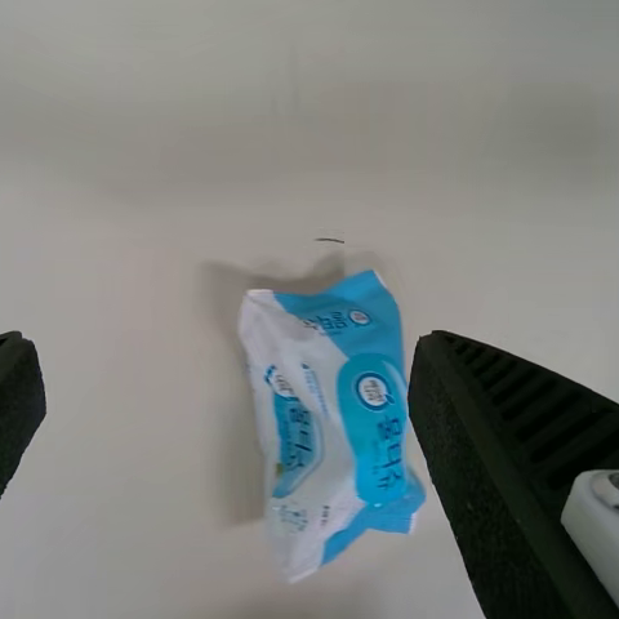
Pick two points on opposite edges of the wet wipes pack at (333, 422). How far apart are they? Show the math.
Physical span ~ 12.6 cm
Opposite edges: (315, 294), (350, 543)
Span in the image = sqrt((350 - 315)**2 + (543 - 294)**2) = 251 px
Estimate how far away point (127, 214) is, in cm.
24.7
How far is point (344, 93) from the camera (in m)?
0.295
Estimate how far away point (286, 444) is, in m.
0.238
